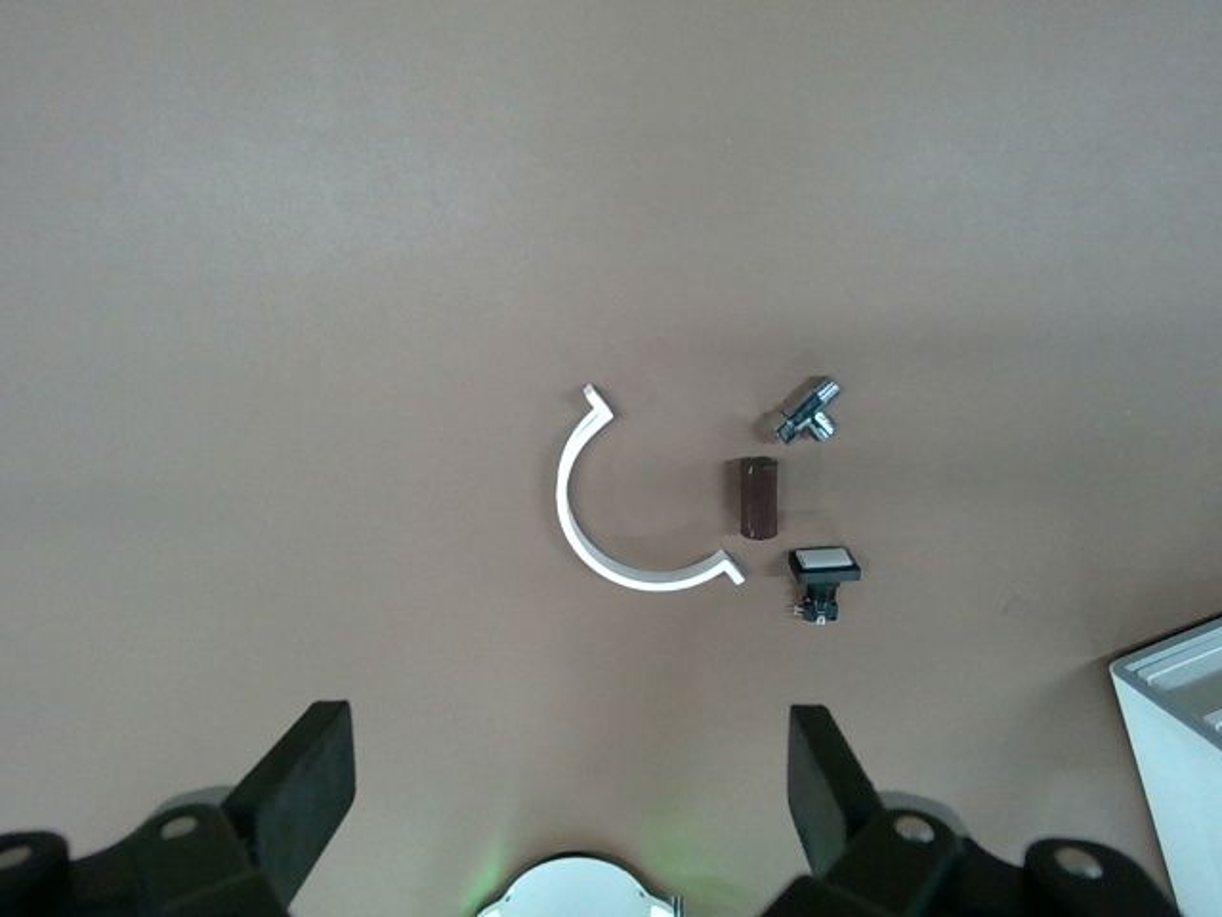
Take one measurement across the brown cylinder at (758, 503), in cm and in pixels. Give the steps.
Actual size ≈ 6.6 cm
Edge pixels: (758, 457), (758, 539)
Apparent size = 539 − 457 = 82 px
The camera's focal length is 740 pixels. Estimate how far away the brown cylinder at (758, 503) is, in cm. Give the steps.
Distance = focal length × actual size ÷ apparent size = 740 × 6.6 ÷ 82 = 59.6 cm
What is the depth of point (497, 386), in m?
0.567
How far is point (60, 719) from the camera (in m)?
0.629
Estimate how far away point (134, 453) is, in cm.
56.9
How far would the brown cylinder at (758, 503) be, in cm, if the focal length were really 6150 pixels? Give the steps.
Distance = focal length × actual size ÷ apparent size = 6150 × 6.6 ÷ 82 = 495.0 cm
